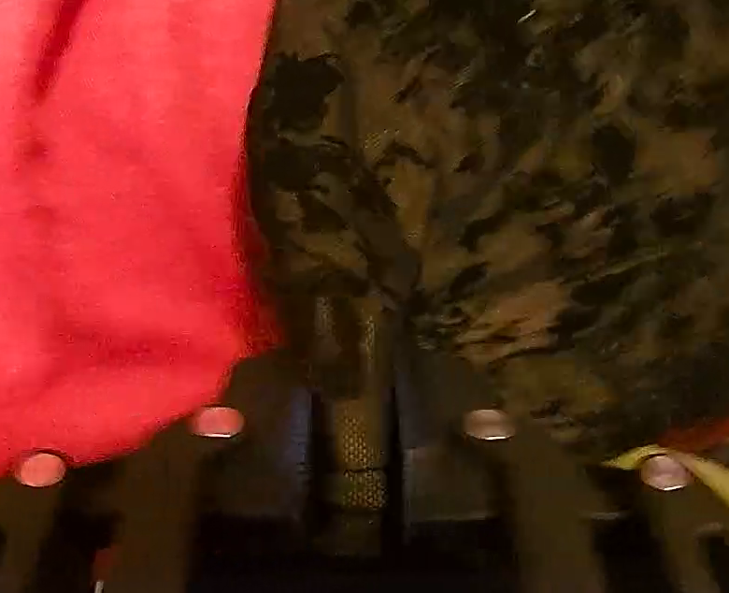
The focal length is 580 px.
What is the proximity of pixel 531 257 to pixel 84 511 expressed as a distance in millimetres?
119

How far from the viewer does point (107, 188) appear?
0.11 m

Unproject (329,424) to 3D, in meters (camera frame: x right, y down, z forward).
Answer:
(-0.006, 0.021, 0.094)

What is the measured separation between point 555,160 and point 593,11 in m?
0.06

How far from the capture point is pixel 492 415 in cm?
8.9

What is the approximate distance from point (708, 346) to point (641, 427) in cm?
4.0

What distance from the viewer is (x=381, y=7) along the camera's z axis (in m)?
0.13

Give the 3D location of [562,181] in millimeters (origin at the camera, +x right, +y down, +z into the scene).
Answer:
(55, -30, 150)

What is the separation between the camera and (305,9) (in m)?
0.12

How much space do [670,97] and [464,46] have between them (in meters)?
0.09

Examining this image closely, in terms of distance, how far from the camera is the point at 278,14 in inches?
4.79

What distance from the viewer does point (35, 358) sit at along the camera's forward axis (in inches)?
4.09

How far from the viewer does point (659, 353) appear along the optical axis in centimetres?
17.1

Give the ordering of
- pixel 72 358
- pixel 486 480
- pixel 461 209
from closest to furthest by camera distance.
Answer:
1. pixel 486 480
2. pixel 72 358
3. pixel 461 209

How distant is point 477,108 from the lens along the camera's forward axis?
14.2 centimetres

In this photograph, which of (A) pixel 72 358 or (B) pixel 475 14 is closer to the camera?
(A) pixel 72 358

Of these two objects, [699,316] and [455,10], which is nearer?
[455,10]
